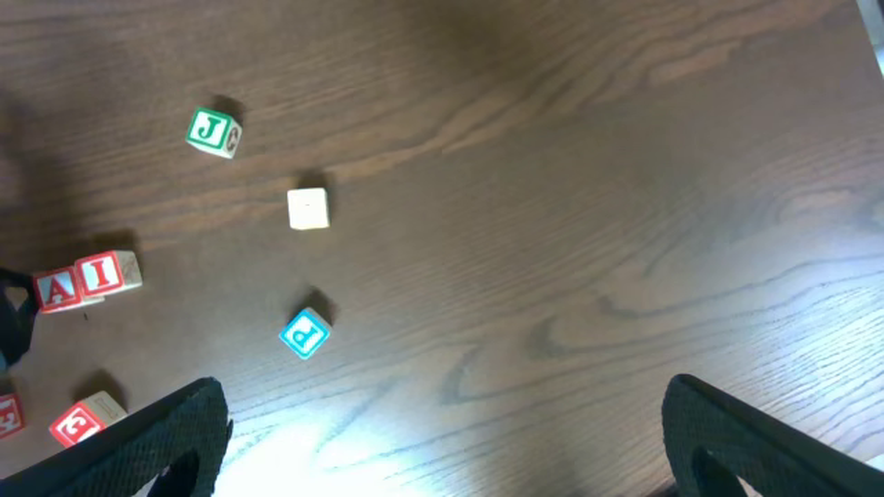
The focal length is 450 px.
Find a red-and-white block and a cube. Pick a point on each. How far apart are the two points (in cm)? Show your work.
Red-and-white block: pixel (57, 283), depth ~ 34.1 cm
Cube: pixel (308, 199), depth ~ 37.2 cm
Offset in the image plane ~ 19.8 cm
Depth offset = 37.2 - 34.1 = 3.1 cm
Straight-line distance = sqrt(offset in the image plane**2 + depth offset**2) = sqrt(19.8**2 + 3.1**2) = 20.0 cm
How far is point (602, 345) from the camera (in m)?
0.437
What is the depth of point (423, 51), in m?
0.422
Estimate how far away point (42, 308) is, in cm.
34.0
